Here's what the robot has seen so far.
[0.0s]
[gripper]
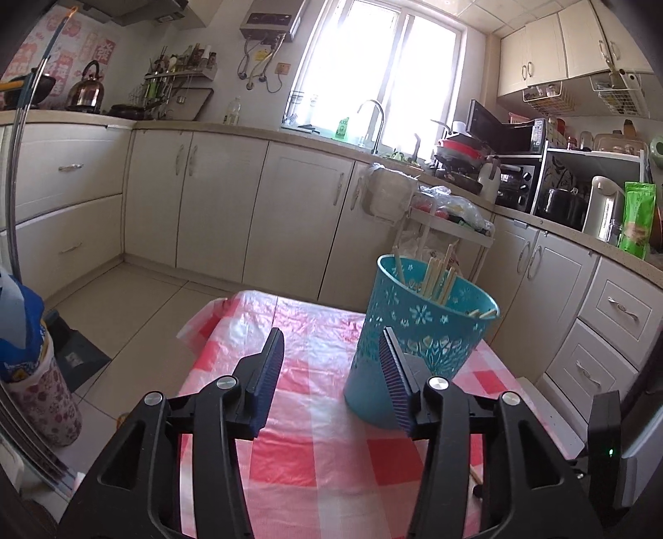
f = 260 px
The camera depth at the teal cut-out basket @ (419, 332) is 7.3 in.
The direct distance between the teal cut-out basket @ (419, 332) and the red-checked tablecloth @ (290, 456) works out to 6.1 in.
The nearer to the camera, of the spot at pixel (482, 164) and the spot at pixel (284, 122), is the spot at pixel (482, 164).
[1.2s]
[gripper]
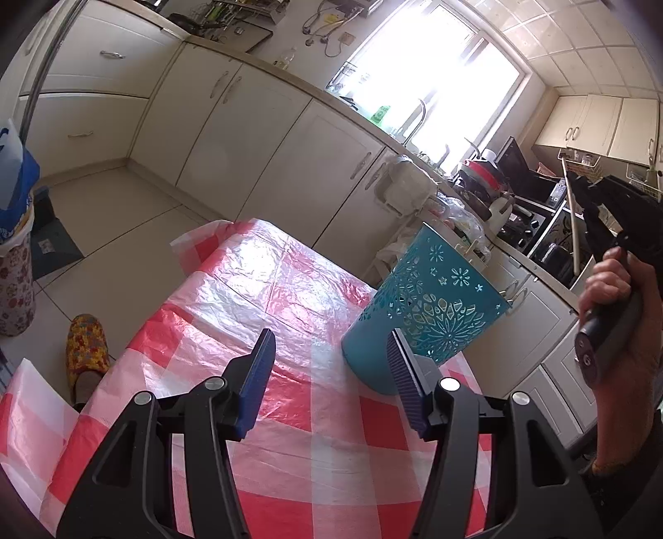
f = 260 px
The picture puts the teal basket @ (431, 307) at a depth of 8.1 in.
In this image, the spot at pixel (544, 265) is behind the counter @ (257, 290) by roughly 26.8 in.
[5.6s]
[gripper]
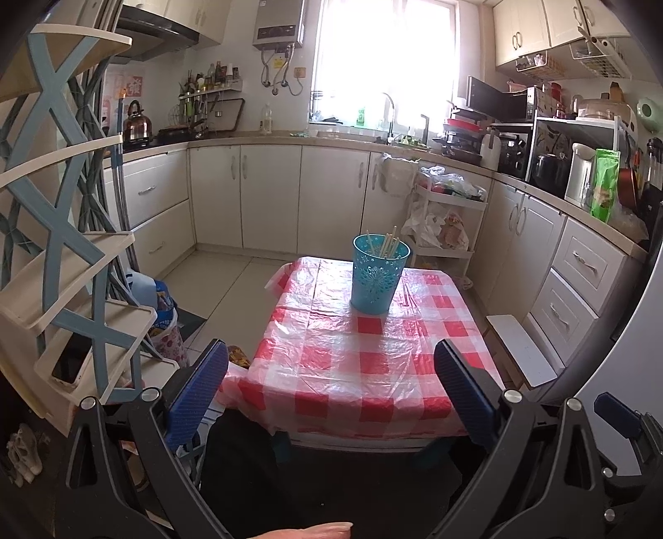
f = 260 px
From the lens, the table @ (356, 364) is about 18.2 in away.
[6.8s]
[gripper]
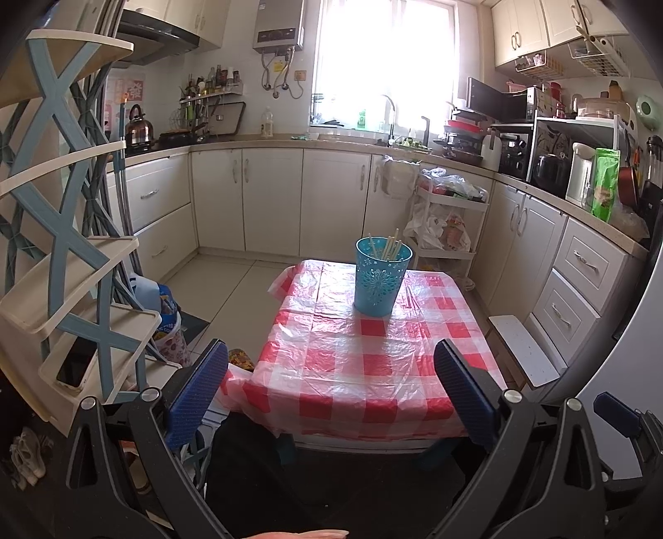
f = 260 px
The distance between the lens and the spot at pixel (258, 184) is 55.6 in.
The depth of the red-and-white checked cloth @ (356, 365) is 18.4 in.
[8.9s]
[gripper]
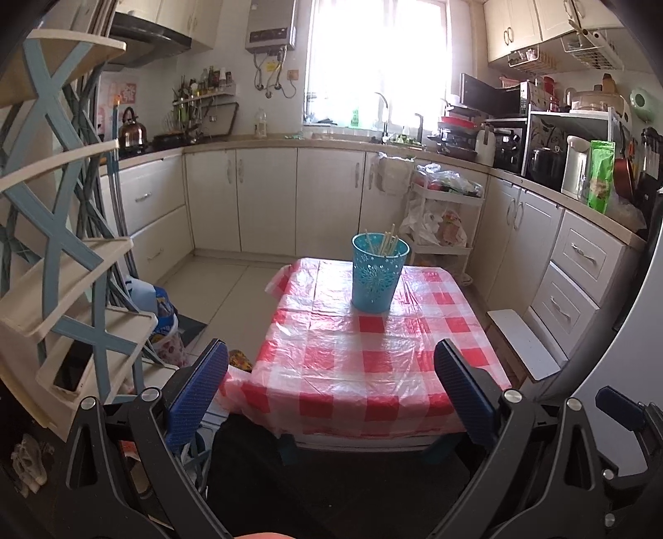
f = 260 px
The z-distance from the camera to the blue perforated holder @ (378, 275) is 21.4 in.
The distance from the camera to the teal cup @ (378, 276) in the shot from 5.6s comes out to 21.4 in.
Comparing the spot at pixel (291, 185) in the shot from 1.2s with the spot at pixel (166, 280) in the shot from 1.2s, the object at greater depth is the spot at pixel (291, 185) in the shot from 1.2s.
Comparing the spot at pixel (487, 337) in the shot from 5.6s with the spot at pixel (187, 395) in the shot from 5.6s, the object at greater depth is the spot at pixel (487, 337) in the shot from 5.6s.
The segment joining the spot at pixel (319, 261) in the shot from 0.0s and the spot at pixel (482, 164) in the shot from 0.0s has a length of 42.8 in.
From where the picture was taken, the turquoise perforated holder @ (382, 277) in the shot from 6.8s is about 21.4 in away.
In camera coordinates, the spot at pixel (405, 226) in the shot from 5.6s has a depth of 48.7 in.
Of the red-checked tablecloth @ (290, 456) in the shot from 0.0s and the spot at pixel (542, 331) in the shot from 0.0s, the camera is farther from the spot at pixel (542, 331) in the shot from 0.0s.
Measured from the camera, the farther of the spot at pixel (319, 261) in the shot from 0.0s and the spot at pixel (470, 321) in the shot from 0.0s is the spot at pixel (319, 261) in the shot from 0.0s.
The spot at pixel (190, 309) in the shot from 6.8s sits 46.6 in from the camera.
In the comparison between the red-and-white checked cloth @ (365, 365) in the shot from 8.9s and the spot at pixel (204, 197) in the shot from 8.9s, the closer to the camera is the red-and-white checked cloth @ (365, 365) in the shot from 8.9s.
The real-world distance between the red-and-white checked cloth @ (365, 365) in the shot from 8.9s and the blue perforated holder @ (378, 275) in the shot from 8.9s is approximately 7.7 in.
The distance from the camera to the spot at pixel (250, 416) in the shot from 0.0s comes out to 2.6 in.
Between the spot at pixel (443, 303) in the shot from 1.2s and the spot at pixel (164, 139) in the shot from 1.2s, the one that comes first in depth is the spot at pixel (443, 303) in the shot from 1.2s.
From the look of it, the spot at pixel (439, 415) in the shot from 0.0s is 2.4 in from the camera.
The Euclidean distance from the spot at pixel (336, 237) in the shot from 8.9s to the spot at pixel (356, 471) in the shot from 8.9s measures 48.8 in.
